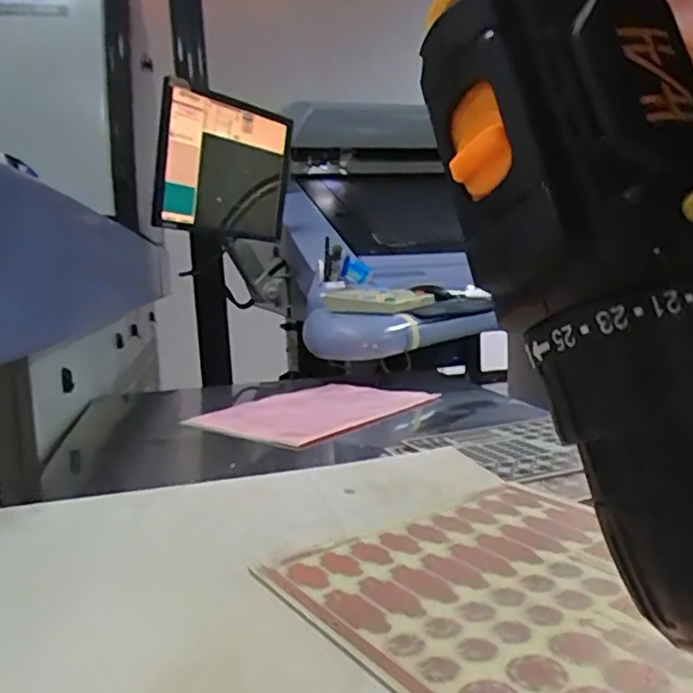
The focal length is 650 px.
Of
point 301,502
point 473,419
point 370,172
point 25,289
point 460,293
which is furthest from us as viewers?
point 370,172

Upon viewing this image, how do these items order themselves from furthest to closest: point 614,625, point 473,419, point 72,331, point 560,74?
point 473,419 > point 72,331 > point 614,625 > point 560,74

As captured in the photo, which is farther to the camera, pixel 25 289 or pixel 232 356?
pixel 232 356

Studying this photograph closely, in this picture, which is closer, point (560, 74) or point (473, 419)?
point (560, 74)

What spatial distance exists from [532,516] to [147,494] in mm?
210

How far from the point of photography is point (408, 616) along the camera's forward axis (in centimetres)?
22.6

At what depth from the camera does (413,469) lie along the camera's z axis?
1.274 ft

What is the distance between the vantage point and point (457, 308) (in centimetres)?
123.5

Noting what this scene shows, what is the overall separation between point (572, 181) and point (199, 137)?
1417 mm

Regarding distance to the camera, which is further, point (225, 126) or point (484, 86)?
point (225, 126)

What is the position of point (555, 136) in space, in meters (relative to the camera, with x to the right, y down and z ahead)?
(0.042, -0.042, 0.129)

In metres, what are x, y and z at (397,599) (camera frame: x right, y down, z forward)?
(0.019, 0.093, 0.240)

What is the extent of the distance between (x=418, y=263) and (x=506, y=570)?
1.28 m

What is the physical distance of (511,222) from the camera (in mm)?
136

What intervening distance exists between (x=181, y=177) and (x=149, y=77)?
93.8 cm

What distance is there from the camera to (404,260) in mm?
1508

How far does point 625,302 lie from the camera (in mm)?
128

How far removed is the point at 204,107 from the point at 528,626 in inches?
54.48

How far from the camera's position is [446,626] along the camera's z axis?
0.719 feet

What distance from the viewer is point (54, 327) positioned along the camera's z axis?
104.0 centimetres

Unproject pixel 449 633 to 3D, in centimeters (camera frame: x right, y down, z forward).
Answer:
(3.4, 9.5, 21.5)

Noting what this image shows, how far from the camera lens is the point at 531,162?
13.2 cm

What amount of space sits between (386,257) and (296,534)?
124.8cm
